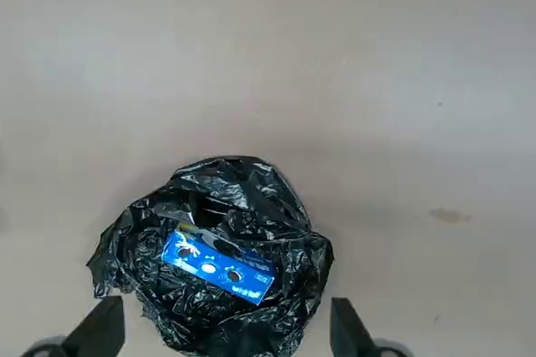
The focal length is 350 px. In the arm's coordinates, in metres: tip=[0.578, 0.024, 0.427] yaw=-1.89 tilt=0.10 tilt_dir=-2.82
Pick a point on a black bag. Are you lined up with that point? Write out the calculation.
Black bag: at (237, 197)
Where the gripper would land: (231, 173)
Error right in the picture ≈ 0.008 m
Error up in the picture ≈ -0.030 m
Picture right, in the arm's axes = (cos(yaw), sin(yaw)) = (cos(-1.89), sin(-1.89)) = (-0.314, -0.949)
Picture up, in the arm's axes = (-sin(yaw), cos(yaw)) = (0.949, -0.314)
Move = error right × picture right + error up × picture up = 0.008 × (-0.314, -0.949) + (-0.030) × (0.949, -0.314) = (-0.031, 0.002) m
Goal = tip + move = (0.578, 0.024) + (-0.031, 0.002) = (0.547, 0.026) m
Distance to move = √((-0.031)² + 0.002²) = 0.031 m
Lined up (within 0.02 m)? 0.031 ≥ 0.02, so no
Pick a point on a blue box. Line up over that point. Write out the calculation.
Blue box: at (243, 274)
Where the gripper would land: (231, 173)
Error right in the picture ≈ 0.016 m
Error up in the picture ≈ -0.163 m
Picture right, in the arm's axes = (cos(yaw), sin(yaw)) = (cos(-1.89), sin(-1.89)) = (-0.314, -0.949)
Picture up, in the arm's axes = (-sin(yaw), cos(yaw)) = (0.949, -0.314)
Move = error right × picture right + error up × picture up = 0.016 × (-0.314, -0.949) + (-0.163) × (0.949, -0.314) = (-0.160, 0.036) m
Goal = tip + move = (0.578, 0.024) + (-0.160, 0.036) = (0.418, 0.060) m
Distance to move = √((-0.160)² + 0.036²) = 0.164 m
Already lined up (within 0.02 m)? 0.164 ≥ 0.02, so no
